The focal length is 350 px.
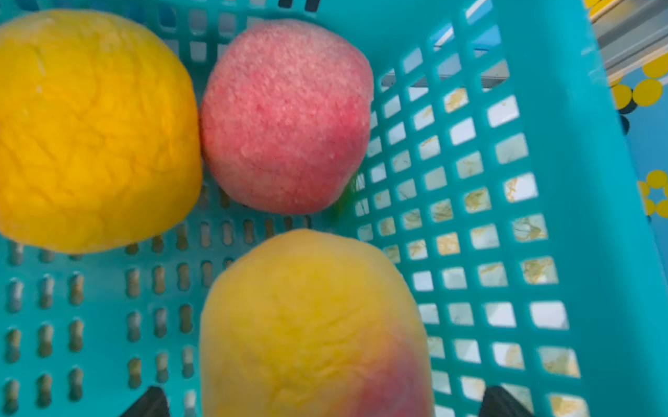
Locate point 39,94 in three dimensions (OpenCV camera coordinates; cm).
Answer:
(-7.1, -2.6, 8.1)

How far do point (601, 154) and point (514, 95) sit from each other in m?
0.030

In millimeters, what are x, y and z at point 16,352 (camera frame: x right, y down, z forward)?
(-109, 46, 115)

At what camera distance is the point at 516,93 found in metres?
0.104

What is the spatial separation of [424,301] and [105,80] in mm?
126

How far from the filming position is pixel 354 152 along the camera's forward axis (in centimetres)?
12.1

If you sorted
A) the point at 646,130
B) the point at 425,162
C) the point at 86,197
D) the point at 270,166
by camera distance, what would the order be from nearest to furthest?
the point at 86,197, the point at 270,166, the point at 425,162, the point at 646,130

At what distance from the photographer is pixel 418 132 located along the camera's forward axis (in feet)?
0.457

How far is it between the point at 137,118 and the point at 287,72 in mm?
46

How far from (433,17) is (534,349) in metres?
0.108

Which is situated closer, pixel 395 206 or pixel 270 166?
pixel 270 166

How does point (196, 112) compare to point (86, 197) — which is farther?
point (196, 112)

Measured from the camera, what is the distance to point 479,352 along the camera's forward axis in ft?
0.405

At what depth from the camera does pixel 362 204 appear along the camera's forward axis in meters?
0.172

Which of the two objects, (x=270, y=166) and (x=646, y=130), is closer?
(x=270, y=166)

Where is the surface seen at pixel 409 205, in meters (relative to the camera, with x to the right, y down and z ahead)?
(0.031, -0.001, 0.145)

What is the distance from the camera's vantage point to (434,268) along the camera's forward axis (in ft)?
0.437

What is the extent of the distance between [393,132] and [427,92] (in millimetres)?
23

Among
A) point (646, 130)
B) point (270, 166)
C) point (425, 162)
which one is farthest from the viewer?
point (646, 130)

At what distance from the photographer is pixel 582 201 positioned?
9.0 cm

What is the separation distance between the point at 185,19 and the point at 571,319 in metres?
0.154

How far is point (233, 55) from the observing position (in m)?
0.111

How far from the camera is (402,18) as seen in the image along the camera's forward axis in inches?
5.33
